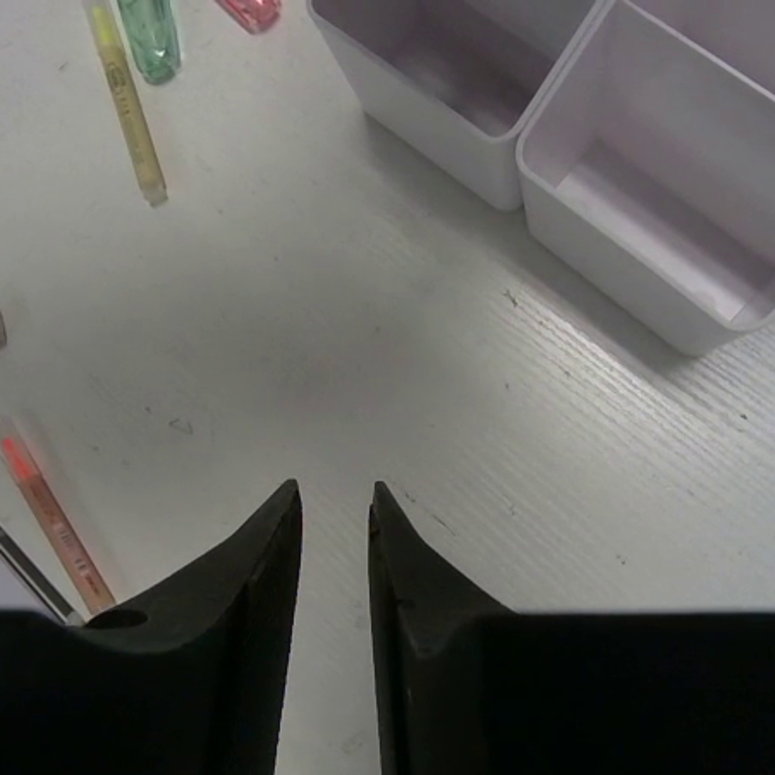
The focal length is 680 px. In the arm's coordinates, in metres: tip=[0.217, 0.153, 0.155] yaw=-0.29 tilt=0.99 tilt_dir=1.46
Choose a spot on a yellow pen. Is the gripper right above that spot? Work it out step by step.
Yellow pen: pixel (109, 42)
Going straight down, the gripper lands at: (437, 488)
Error right in the image: about -0.162 m
Error up in the image: about 0.221 m
Image right, in the arm's axes = (cos(yaw), sin(yaw)) = (cos(-0.29), sin(-0.29)) = (0.958, -0.286)
Image up, in the arm's axes = (-sin(yaw), cos(yaw)) = (0.286, 0.958)
Move = error right * image right + error up * image up = -0.162 * (0.958, -0.286) + 0.221 * (0.286, 0.958) = (-0.092, 0.258) m
Goal = tip + move = (0.217, 0.153) + (-0.092, 0.258) = (0.125, 0.411) m
Length of the move = sqrt((-0.092)^2 + 0.258^2) = 0.274 m
Lined up (within 0.02 m)? 0.274 >= 0.02, so no
